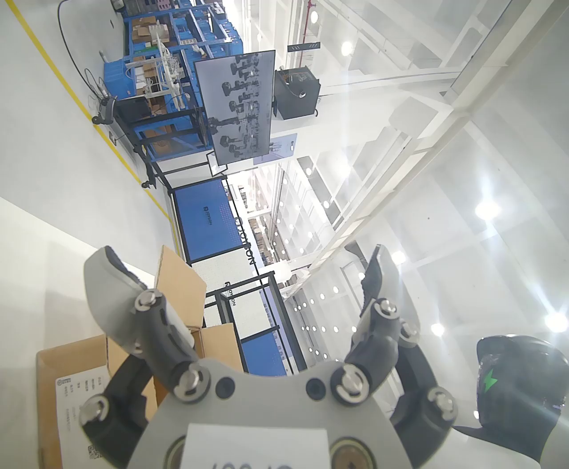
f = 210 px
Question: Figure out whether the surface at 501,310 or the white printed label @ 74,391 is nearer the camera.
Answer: white printed label @ 74,391

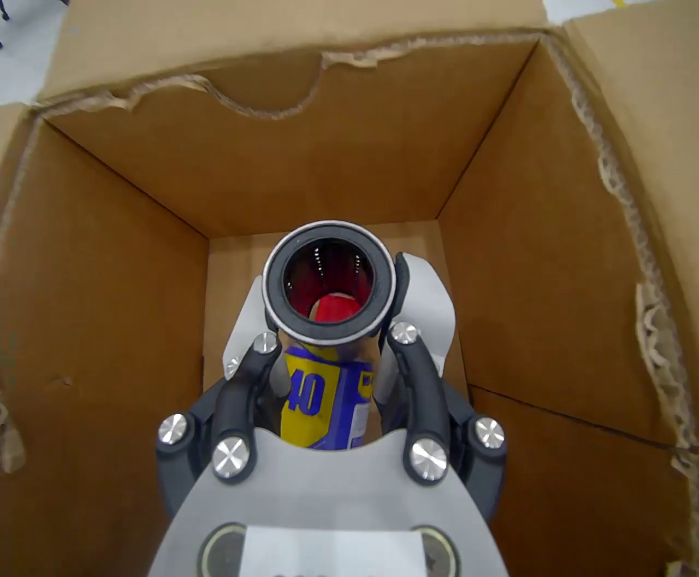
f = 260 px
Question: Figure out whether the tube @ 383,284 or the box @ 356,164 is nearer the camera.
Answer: tube

